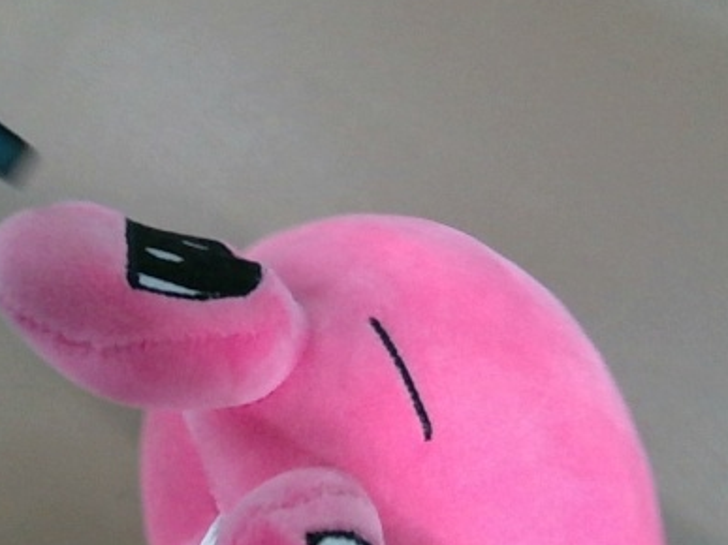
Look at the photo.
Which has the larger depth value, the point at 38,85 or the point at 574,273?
point at 38,85
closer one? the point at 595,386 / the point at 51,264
point at 51,264
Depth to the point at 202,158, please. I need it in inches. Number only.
23.7
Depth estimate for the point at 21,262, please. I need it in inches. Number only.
5.2
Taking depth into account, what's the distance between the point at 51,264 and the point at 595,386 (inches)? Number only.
5.3
